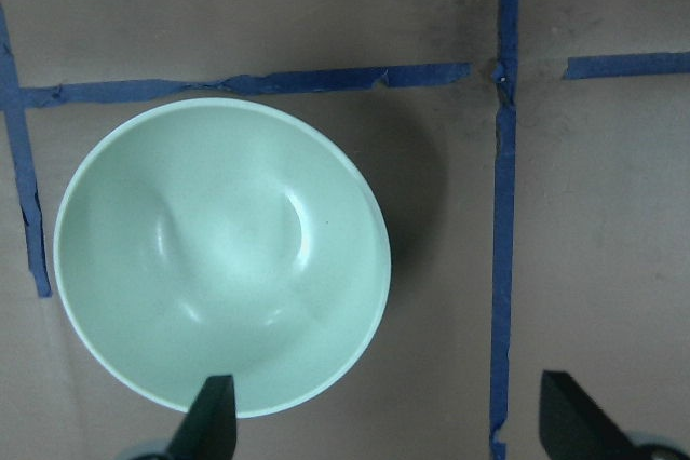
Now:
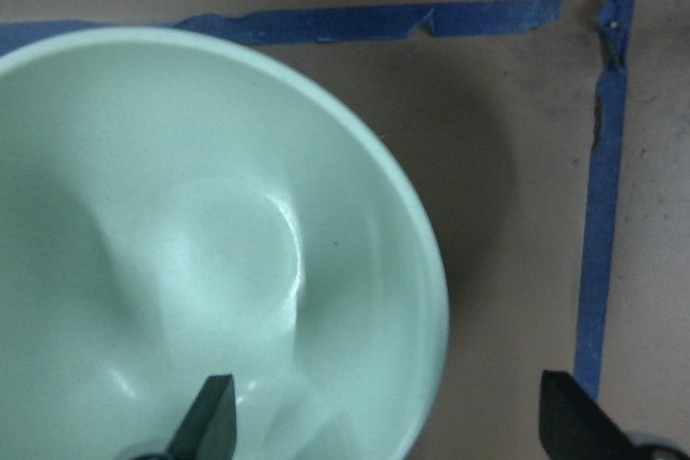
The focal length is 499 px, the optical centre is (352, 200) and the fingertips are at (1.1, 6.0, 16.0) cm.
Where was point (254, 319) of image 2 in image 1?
[272, 275]
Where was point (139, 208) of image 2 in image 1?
[198, 201]
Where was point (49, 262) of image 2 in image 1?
[140, 236]
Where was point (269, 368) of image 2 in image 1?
[283, 307]
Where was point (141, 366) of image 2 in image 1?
[200, 305]
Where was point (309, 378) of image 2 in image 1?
[309, 312]
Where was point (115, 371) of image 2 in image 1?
[183, 308]
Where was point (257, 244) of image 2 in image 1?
[275, 224]
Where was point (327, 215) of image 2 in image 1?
[321, 204]
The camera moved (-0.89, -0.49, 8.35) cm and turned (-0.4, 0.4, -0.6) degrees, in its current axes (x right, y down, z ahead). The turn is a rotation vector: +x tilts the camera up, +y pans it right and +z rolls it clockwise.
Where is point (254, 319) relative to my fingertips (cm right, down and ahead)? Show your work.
Same point in image 1: (272, 275)
Lens distortion: small
Corrected for the turn = (272, 275) rotated by (0.4, -0.4, 0.6) degrees = (268, 271)
Shift in y = 271 - 319 = -48 px
Pixels from centre = 271 - 200 = 71 px
Depth = (focal length · move down - pixels from centre · move ahead) / shift = (499 · (-0.49) - 71 · 8.35) / (-48) = (-244.51 - 592.85) / (-48) = -837.36 / (-48) = 17.4 cm
Right of the camera = (x - centre x) · depth / focal length = (254 - 352) · 17.4 / 499 = -3.4 cm
Down from the camera = (y - centre y) · depth / focal length = (319 - 200) · 17.4 / 499 = 4.1 cm
Offset = (right, down, depth) - fingertips = (-3.4, 4.1, 17.4) - (1.1, 6.0, 16.0) = (-4.5, -1.9, 1.4) cm
Between the fingers? no
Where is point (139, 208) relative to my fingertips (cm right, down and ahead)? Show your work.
Same point in image 1: (198, 201)
Lens distortion: small
Corrected for the turn = (198, 201) rotated by (0.4, -0.4, 0.6) degrees = (194, 196)
Shift in x = 194 - 139 = 55 px
Pixels from centre = 194 - 352 = -158 px
Depth = (focal length · move right - pixels from centre · move ahead) / shift = (499 · (-0.89) - (-158) · 8.35) / 55 = (-444.11 - (-1319.3)) / 55 = 875.19 / 55 = 15.9 cm
Right of the camera = (x - centre x) · depth / focal length = (139 - 352) · 15.9 / 499 = -6.8 cm
Down from the camera = (y - centre y) · depth / focal length = (208 - 200) · 15.9 / 499 = 0.3 cm
Offset = (right, down, depth) - fingertips = (-6.8, 0.3, 15.9) - (1.1, 6.0, 16.0) = (-7.9, -5.7, -0.1) cm
Between the fingers? no
